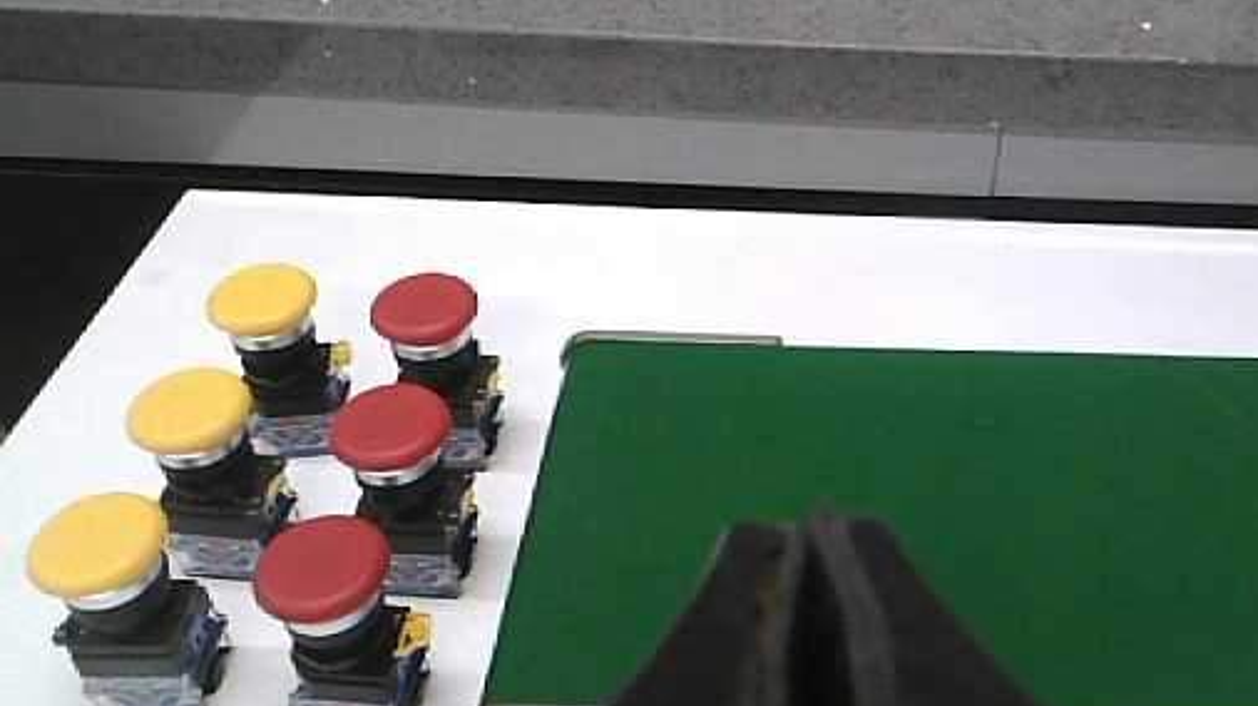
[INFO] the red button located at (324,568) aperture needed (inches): 1.4
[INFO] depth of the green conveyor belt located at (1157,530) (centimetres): 37.8
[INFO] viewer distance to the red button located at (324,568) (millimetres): 356
